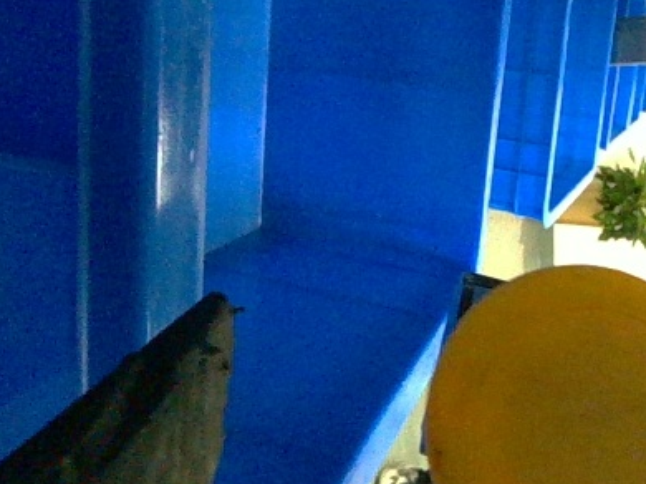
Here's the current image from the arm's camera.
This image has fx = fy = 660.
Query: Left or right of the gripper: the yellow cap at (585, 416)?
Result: Right, I think.
